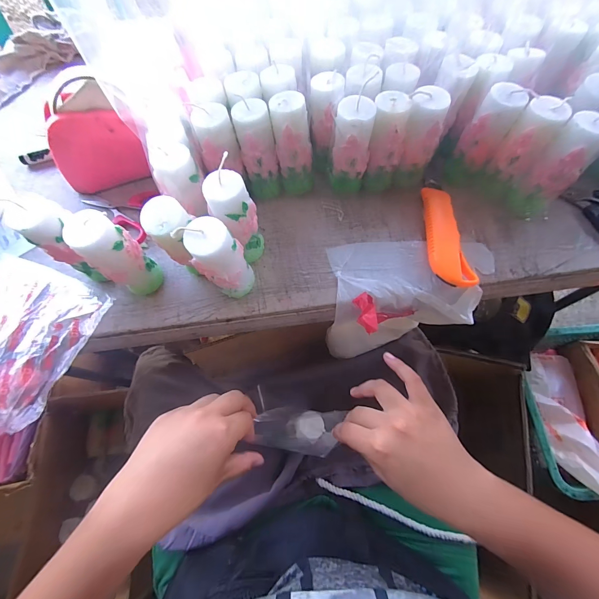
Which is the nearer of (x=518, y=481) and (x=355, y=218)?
(x=355, y=218)

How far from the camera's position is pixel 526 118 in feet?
0.997

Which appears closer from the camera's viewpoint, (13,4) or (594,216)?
(594,216)

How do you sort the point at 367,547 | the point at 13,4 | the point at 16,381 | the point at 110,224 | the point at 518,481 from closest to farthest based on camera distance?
the point at 110,224 → the point at 16,381 → the point at 367,547 → the point at 13,4 → the point at 518,481

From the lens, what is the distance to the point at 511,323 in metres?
0.675

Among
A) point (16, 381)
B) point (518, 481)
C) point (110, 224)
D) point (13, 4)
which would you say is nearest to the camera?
point (110, 224)

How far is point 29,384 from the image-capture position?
0.985 ft

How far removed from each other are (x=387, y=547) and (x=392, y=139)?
1.489 ft

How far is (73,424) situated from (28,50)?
76.1 centimetres

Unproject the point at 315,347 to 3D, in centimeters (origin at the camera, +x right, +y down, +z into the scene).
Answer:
(2.7, 8.1, 53.0)

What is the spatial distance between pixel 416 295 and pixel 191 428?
0.260 metres

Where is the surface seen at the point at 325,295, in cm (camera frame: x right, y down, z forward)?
(3.0, -0.5, 35.2)

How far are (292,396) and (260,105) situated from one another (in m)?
0.419

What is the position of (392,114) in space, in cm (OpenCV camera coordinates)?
(9.1, -18.1, 30.6)

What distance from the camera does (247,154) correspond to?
0.338 m

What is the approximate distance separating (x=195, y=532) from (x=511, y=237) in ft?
1.674

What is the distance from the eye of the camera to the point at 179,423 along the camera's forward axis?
256mm

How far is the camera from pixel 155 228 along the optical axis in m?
0.264

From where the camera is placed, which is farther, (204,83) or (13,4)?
(13,4)

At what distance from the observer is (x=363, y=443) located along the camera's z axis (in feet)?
0.904

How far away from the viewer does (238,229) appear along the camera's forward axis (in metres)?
0.302

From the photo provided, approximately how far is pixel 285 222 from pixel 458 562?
0.481 m

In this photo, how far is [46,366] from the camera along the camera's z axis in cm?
31.3
